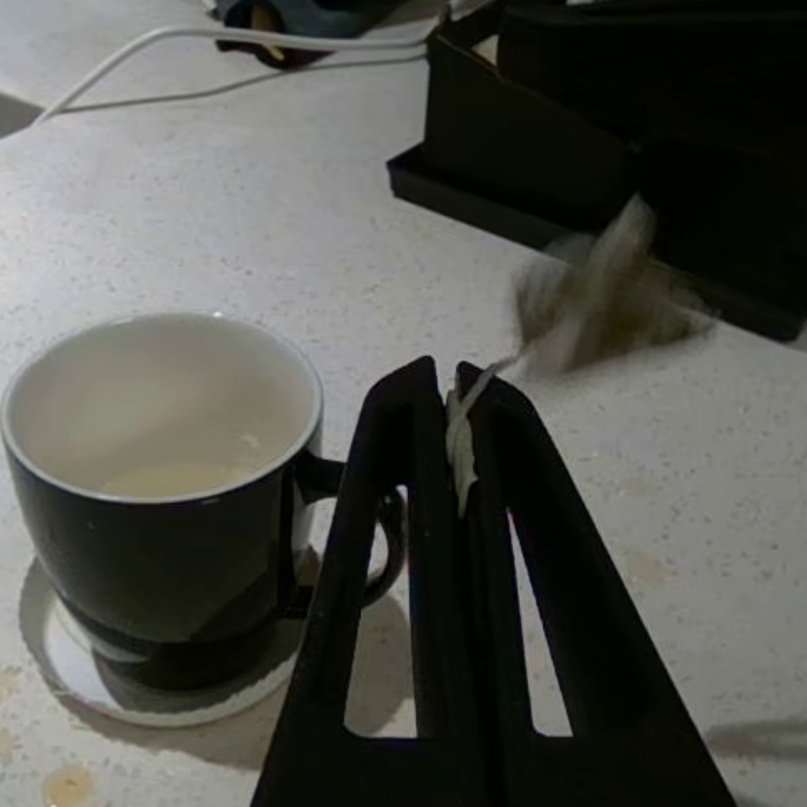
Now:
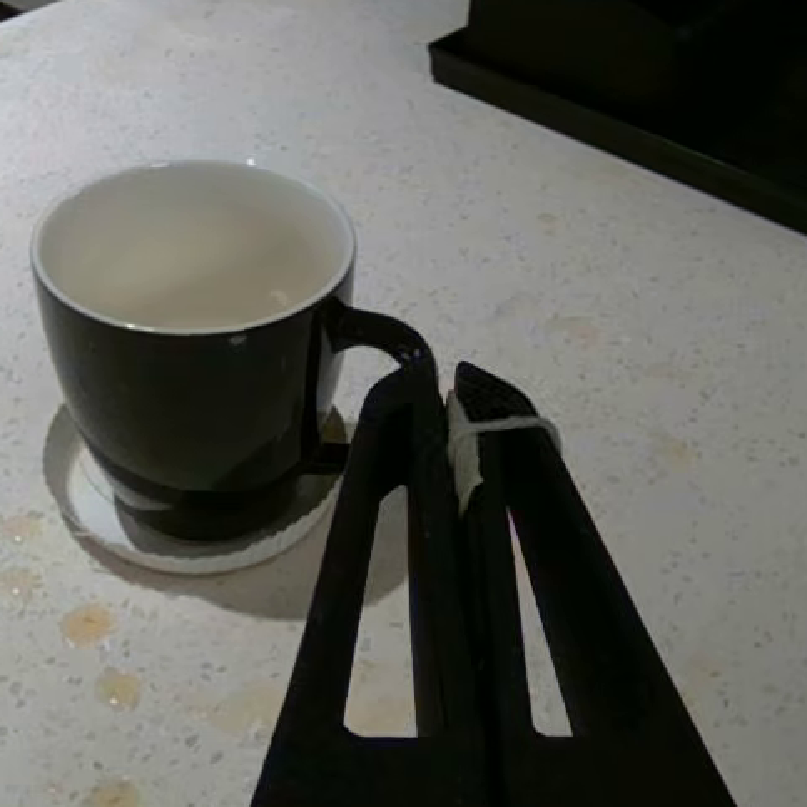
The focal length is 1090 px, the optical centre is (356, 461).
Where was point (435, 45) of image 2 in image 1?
[393, 162]
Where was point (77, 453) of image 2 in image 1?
[53, 606]
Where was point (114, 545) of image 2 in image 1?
[94, 702]
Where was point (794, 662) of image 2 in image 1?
[781, 787]
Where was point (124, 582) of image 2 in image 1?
[105, 738]
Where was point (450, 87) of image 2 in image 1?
[410, 202]
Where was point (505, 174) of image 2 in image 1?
[468, 289]
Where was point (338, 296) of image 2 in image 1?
[309, 448]
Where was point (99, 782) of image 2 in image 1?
out of view
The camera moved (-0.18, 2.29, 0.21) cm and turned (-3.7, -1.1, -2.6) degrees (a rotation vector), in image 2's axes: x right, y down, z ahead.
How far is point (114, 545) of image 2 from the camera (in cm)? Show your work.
Match in image 1: (94, 702)
Lens distortion: small
Without the rotation = (94, 702) rotated by (3.7, 1.1, 2.6) degrees = (110, 617)
Parallax in y = 617 − 545 = 72 px
Pixels from centre = 617 − 461 = 156 px
Depth = (focal length × move down − pixels from centre × move ahead) ÷ parallax = (1090 × 2.29 − 156 × 0.21) ÷ 72 = (2496.1 − 32.76) ÷ 72 = 2463.34 ÷ 72 = 34.2 cm
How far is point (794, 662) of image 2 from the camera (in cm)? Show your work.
Match in image 1: (781, 787)
Lens distortion: small
Without the rotation = (781, 787) rotated by (3.7, 1.1, 2.6) degrees = (784, 733)
Parallax in y = 733 − 662 = 71 px
Pixels from centre = 733 − 461 = 272 px
Depth = (focal length × move down − pixels from centre × move ahead) ÷ parallax = (1090 × 2.29 − 272 × 0.21) ÷ 71 = (2496.1 − 57.12) ÷ 71 = 2438.98 ÷ 71 = 34.4 cm
